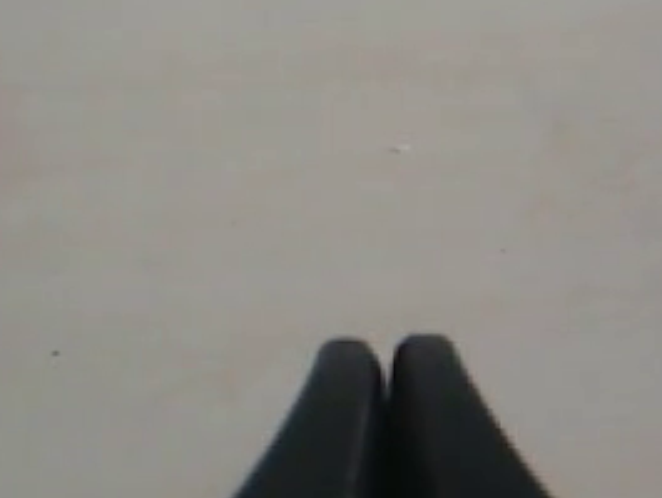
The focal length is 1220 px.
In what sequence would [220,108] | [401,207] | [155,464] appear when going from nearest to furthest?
[155,464] < [401,207] < [220,108]

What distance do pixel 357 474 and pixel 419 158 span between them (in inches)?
13.28

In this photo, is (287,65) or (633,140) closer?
(633,140)

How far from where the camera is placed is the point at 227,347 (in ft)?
1.197

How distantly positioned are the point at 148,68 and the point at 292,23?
0.204ft

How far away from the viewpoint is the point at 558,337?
1.183 feet

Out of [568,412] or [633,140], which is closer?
[568,412]

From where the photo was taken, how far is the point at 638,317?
1.196 feet

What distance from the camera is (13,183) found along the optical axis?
0.426m

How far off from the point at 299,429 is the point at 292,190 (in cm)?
32.0

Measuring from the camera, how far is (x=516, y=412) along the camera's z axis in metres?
0.341

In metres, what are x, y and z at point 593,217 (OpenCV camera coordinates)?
(0.086, -0.010, 0.398)

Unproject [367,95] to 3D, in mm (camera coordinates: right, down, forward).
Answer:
(13, -57, 454)

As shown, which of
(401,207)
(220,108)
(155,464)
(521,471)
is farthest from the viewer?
(220,108)

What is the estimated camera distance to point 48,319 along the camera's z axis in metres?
0.377

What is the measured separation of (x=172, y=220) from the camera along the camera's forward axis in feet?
1.337

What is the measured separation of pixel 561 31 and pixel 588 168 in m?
0.087

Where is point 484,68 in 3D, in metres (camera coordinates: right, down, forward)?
(0.059, -0.069, 0.464)

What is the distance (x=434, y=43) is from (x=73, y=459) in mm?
223

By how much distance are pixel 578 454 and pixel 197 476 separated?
10.0 centimetres

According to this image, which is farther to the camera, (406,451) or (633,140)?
(633,140)

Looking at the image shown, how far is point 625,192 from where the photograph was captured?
406 mm

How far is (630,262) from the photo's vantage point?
38.1 cm
